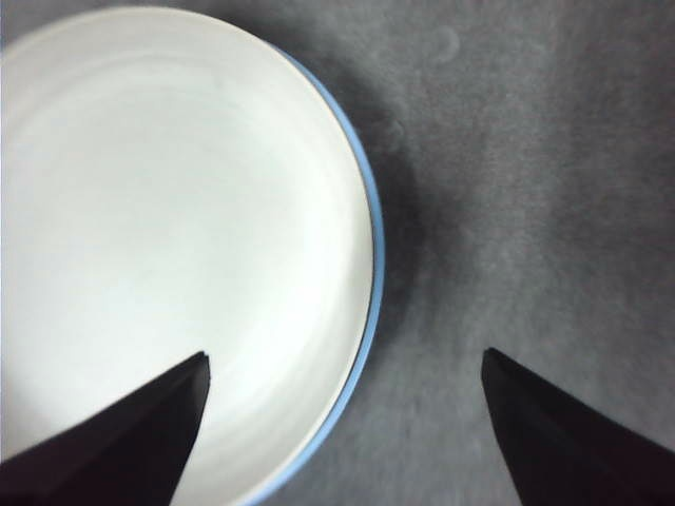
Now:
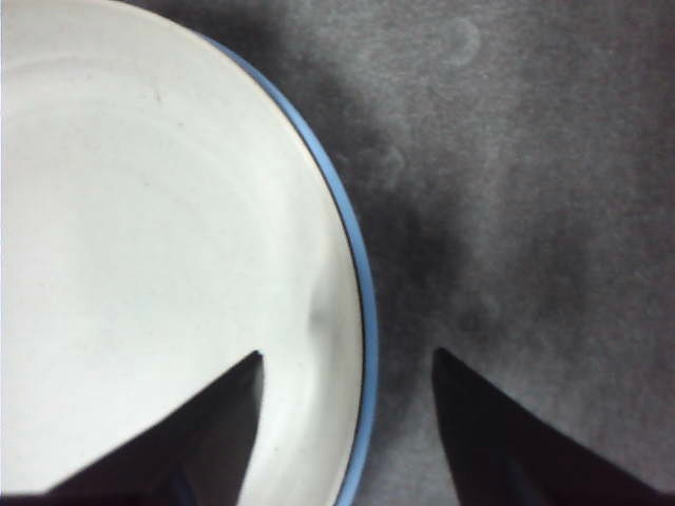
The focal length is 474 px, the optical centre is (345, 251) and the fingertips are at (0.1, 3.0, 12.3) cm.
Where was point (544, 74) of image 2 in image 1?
[506, 67]
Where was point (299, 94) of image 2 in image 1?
[324, 83]
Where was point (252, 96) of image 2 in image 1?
[300, 87]
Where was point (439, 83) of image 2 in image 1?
[429, 74]
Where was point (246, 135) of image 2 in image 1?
[291, 115]
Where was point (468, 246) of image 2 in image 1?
[450, 192]
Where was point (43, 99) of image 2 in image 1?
[130, 85]
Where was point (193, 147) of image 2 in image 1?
[247, 121]
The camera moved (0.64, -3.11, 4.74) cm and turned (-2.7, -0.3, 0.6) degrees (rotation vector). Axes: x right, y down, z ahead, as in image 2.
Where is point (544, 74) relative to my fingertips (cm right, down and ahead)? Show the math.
Same point in image 1: (506, 67)
Lens distortion: small
Corrected for the turn = (506, 67) rotated by (2.7, 0.3, -0.6) degrees = (510, 39)
Parallax in y = 39 - 74 = -35 px
Pixels from centre = 39 - 251 = -212 px
Depth = (focal length * move down - pixels from centre * move ahead) / parallax = (474 * (-3.11) - (-212) * 4.74) / (-35) = (-1474.14 - (-1004.88)) / (-35) = -469.26 / (-35) = 13.4 cm
Right of the camera = (x - centre x) * depth / focal length = (544 - 345) * 13.4 / 474 = 5.6 cm
Down from the camera = (y - centre y) * depth / focal length = (74 - 251) * 13.4 / 474 = -5.0 cm
From the fingertips = (right, down, depth) - fingertips = (5.6, -5.0, 13.4) - (0.1, 3.0, 12.3) = (5.5, -8.0, 1.1) cm
Between the fingers? no
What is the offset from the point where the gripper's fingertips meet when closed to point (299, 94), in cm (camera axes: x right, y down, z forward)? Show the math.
Same point in image 1: (324, 83)
Lens distortion: small
Corrected for the turn = (324, 83) rotated by (2.7, 0.3, -0.6) degrees = (324, 58)
Parallax in y = 58 - 94 = -36 px
Pixels from centre = 58 - 251 = -193 px
Depth = (focal length * move down - pixels from centre * move ahead) / parallax = (474 * (-3.11) - (-193) * 4.74) / (-36) = (-1474.14 - (-914.82)) / (-36) = -559.32 / (-36) = 15.5 cm
Right of the camera = (x - centre x) * depth / focal length = (299 - 345) * 15.5 / 474 = -1.5 cm
Down from the camera = (y - centre y) * depth / focal length = (94 - 251) * 15.5 / 474 = -5.1 cm
From the fingertips = (right, down, depth) - fingertips = (-1.5, -5.1, 15.5) - (0.1, 3.0, 12.3) = (-1.6, -8.1, 3.2) cm
Between the fingers? no
